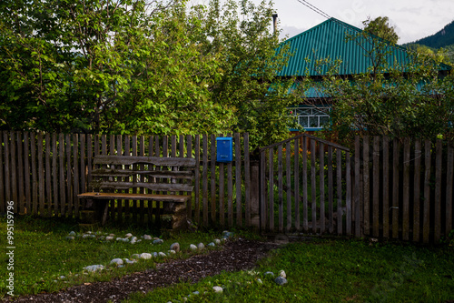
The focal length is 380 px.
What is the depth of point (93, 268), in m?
4.580
